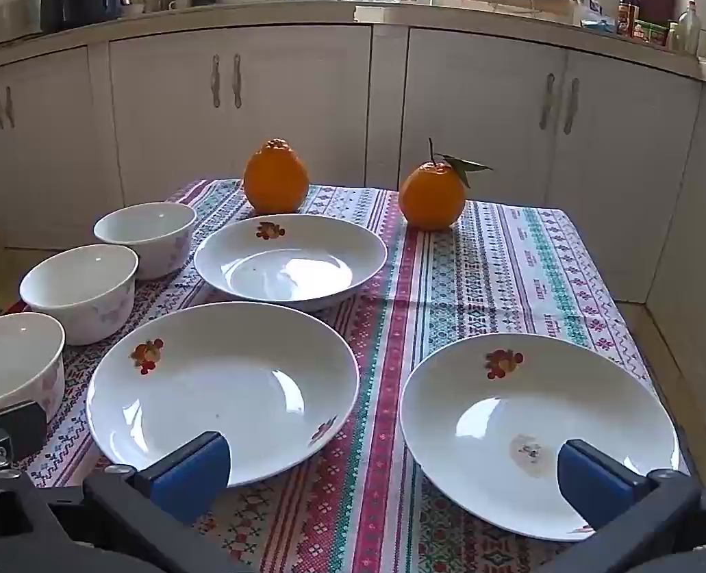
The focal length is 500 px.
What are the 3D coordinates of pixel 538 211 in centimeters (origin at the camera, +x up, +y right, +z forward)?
(11.0, 26.2, 68.8)

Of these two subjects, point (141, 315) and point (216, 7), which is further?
point (216, 7)

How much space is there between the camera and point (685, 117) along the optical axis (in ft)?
3.42

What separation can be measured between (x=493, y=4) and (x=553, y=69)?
45.4cm

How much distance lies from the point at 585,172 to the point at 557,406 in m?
1.02

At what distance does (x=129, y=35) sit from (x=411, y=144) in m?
0.82

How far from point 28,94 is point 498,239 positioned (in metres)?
1.51

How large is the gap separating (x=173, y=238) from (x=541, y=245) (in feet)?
1.36

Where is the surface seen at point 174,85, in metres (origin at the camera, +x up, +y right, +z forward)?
(0.542, -0.486, 1.245)

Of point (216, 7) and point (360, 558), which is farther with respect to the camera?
point (216, 7)

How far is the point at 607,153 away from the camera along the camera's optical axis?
1.14 metres

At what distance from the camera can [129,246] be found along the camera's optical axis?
434mm

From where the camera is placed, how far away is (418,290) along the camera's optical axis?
47.9 cm

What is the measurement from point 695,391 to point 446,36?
1011mm

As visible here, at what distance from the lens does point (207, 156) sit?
1334 millimetres

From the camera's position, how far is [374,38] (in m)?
1.12

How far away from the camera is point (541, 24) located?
0.99 meters

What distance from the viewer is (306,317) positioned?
1.236 feet

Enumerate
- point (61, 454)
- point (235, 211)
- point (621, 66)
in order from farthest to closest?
point (621, 66), point (235, 211), point (61, 454)

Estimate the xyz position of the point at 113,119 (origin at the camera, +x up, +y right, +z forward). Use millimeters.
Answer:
(490, -700, 1314)

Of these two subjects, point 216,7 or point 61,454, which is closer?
point 61,454

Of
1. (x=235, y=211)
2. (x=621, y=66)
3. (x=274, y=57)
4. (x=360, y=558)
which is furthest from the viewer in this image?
(x=274, y=57)

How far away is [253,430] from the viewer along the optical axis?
31.7cm
